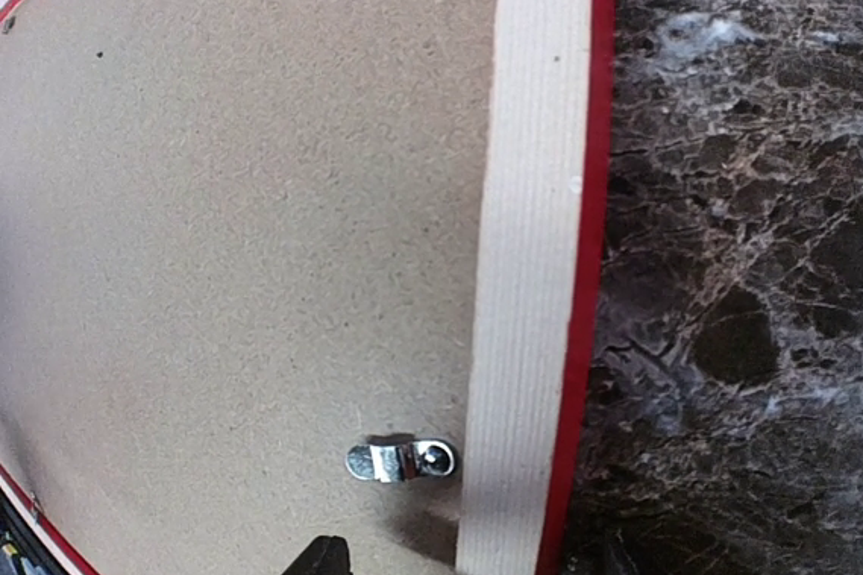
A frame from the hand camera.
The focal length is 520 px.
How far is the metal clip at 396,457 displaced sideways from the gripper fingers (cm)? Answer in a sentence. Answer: That's 1.5 centimetres left.
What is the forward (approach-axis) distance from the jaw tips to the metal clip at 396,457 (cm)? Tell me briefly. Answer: 1.4 centimetres forward.
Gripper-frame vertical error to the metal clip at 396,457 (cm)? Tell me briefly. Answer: About 1.6 centimetres up.
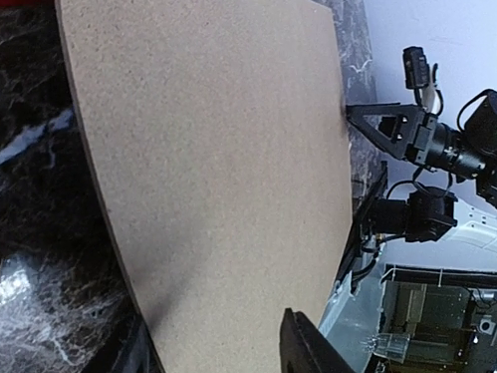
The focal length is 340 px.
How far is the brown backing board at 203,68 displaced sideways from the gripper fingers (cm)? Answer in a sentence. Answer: That's 0.4 centimetres left.
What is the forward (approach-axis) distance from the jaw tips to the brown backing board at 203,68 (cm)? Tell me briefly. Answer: 7.2 centimetres forward.
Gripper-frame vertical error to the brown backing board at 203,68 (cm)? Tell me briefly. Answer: About 6.2 centimetres up.
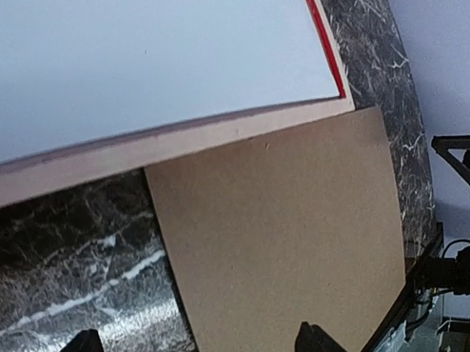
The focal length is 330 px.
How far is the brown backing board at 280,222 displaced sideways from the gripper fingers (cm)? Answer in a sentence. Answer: That's 7.2 centimetres right.
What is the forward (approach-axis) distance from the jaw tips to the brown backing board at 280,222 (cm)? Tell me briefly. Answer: 17.0 centimetres forward.
